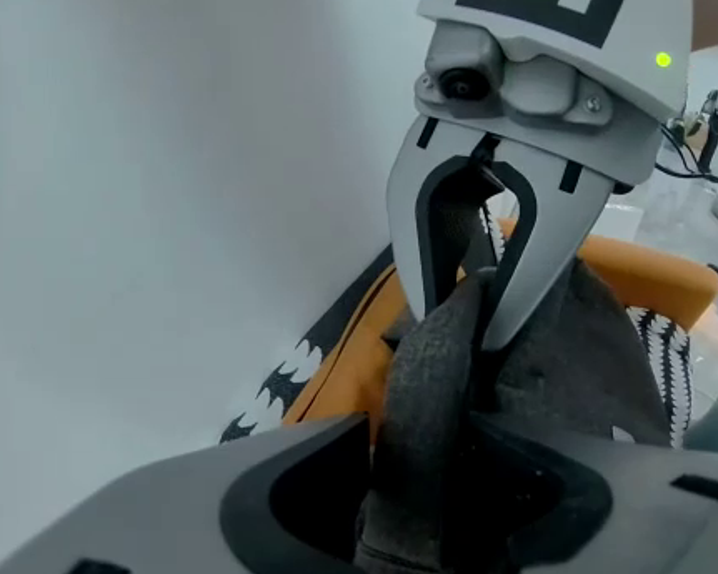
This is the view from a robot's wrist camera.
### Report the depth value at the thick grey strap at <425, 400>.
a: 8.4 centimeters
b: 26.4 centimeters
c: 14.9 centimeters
a

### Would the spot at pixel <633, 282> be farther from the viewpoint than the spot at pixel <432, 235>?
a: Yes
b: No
a

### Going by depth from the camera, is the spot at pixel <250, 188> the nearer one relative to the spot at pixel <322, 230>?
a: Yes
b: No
a

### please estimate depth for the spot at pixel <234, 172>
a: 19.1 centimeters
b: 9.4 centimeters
a

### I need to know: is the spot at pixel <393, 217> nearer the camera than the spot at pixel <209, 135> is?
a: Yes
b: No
a

